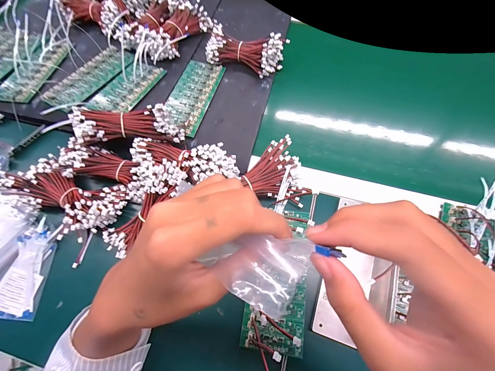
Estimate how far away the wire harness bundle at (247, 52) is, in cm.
49.0
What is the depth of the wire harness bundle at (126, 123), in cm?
37.3
